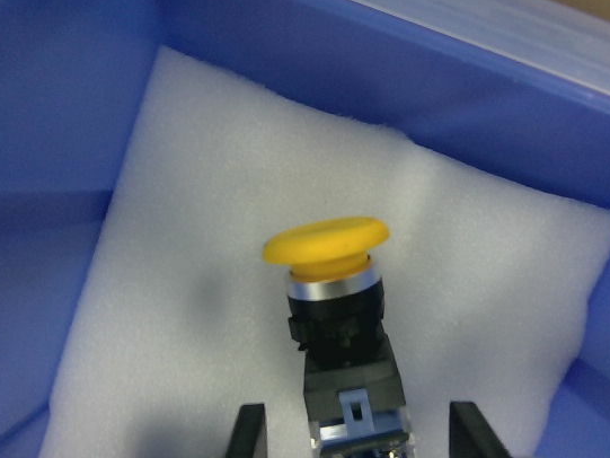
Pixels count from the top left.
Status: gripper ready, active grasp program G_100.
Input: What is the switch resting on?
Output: A white, foam-like sheet
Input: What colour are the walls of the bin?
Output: Blue
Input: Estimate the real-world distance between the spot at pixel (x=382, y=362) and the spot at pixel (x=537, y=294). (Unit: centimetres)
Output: Approximately 7.1 cm.
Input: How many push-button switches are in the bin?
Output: There is one push-button switch in the bin.
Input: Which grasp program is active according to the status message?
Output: The active grasp program is G_100.
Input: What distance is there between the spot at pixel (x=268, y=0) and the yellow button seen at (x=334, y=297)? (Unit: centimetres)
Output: About 8.5 cm, straight-line.
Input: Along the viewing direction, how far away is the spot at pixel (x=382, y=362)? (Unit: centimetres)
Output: Close to 15.1 cm.
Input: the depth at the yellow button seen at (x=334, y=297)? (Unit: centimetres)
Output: It's about 15.0 cm away.
